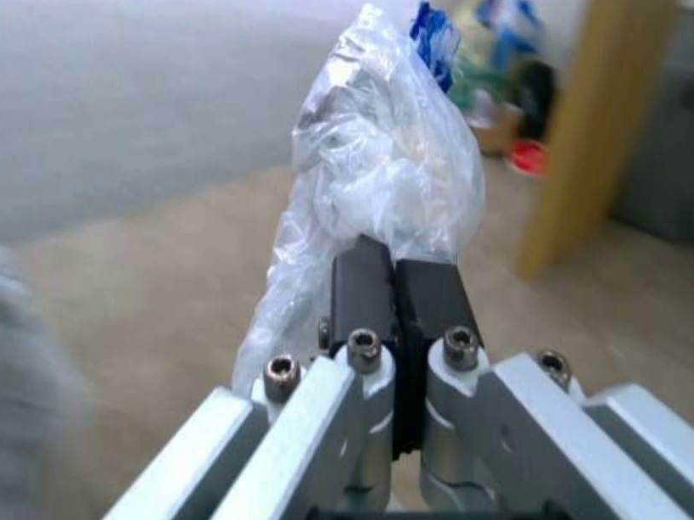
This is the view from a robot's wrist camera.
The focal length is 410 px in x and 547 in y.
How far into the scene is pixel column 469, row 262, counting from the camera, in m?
0.832

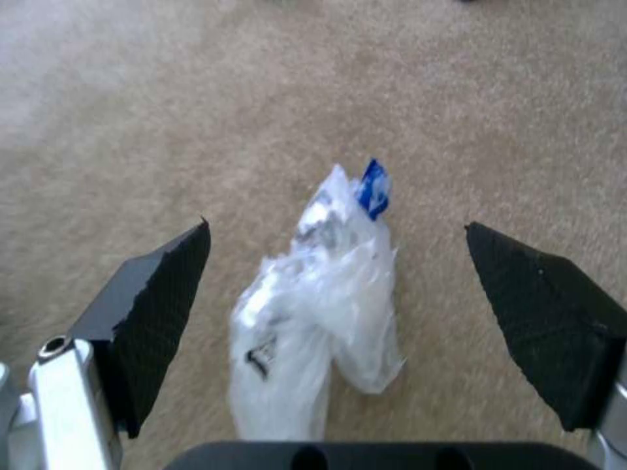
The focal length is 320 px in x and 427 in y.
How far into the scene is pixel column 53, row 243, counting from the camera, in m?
0.297

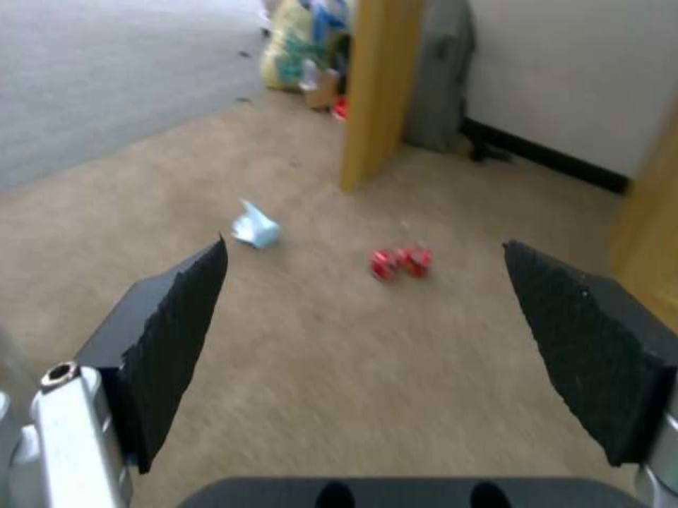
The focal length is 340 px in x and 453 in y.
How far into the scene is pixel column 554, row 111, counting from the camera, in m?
1.158

